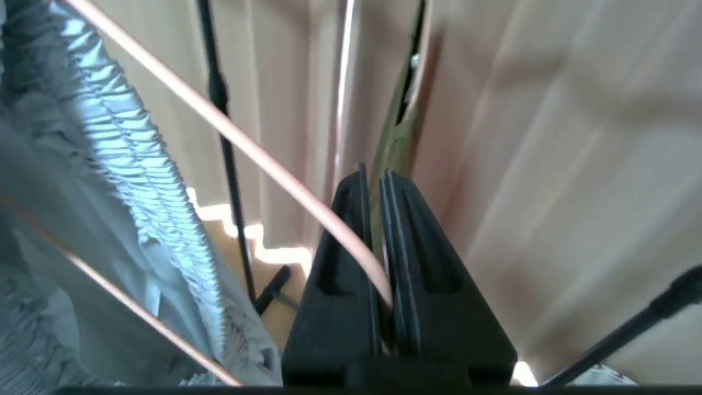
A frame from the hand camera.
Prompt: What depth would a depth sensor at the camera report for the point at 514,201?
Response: 30 inches

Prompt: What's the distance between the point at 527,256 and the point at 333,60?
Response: 25 inches

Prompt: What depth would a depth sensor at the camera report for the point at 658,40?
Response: 19 inches

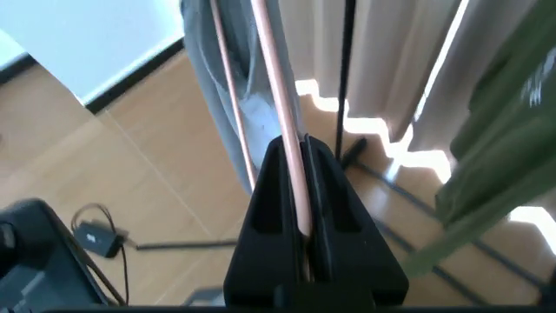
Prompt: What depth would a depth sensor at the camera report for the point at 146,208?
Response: 47 inches

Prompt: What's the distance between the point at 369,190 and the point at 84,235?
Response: 45 inches

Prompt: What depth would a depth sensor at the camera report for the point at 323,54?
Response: 40 inches

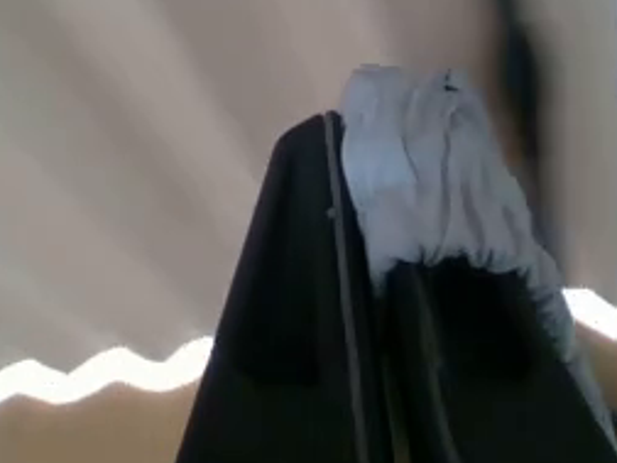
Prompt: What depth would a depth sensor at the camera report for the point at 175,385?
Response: 54 inches

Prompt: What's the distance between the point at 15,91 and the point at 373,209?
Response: 29 inches

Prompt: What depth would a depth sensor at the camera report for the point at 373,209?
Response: 4 inches

